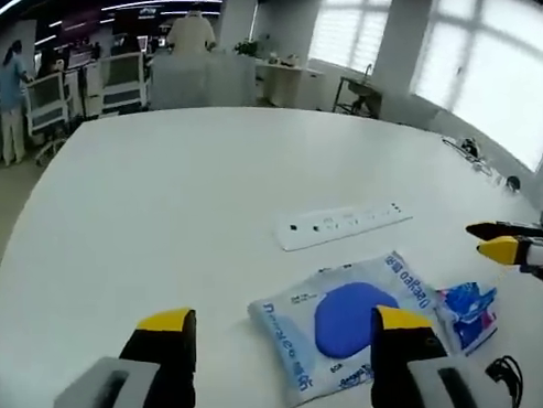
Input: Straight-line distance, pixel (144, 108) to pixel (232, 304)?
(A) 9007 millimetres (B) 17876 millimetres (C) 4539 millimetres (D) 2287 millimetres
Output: (D) 2287 millimetres
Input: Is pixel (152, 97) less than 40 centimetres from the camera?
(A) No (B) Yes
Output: (A) No
